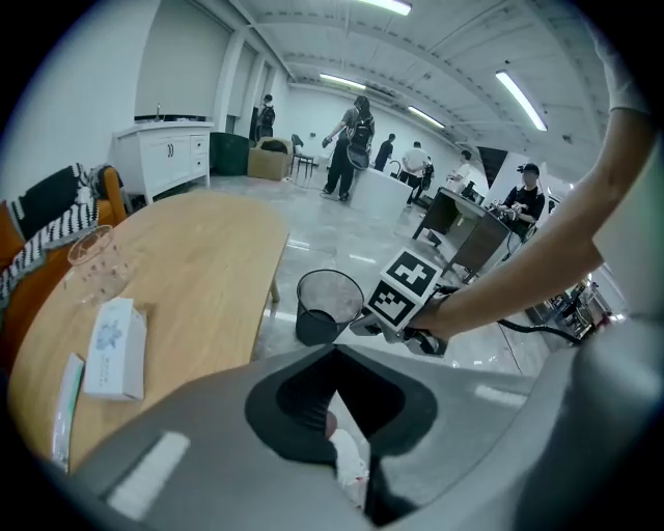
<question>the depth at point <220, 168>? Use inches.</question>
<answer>about 76.5 in</answer>
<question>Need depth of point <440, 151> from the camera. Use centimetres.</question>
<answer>about 392.9 cm</answer>
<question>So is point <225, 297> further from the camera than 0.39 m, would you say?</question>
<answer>no</answer>
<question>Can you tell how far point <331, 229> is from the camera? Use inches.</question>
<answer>about 57.7 in</answer>
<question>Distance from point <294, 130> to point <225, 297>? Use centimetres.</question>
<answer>about 582.8 cm</answer>
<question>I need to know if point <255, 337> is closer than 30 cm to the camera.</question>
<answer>yes</answer>
